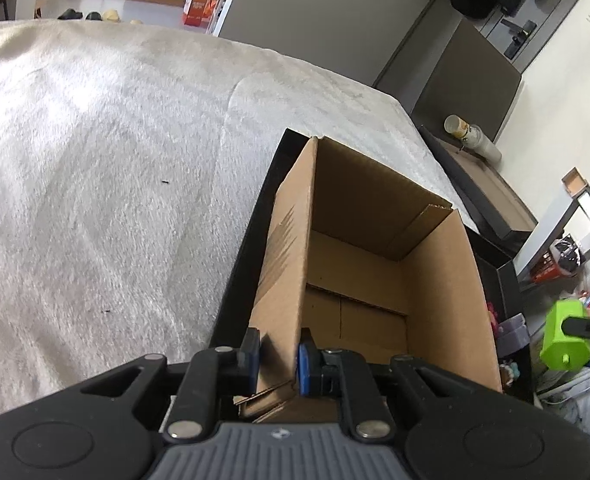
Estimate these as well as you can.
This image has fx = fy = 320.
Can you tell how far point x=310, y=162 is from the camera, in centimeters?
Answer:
22.0 cm
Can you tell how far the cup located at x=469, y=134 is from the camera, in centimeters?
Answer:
80.8 cm
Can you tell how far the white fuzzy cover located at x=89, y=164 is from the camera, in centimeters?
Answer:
24.3 cm
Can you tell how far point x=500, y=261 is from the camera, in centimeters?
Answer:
43.4 cm
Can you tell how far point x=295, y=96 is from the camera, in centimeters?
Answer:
49.1 cm
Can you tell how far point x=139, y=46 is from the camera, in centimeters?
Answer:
41.9 cm
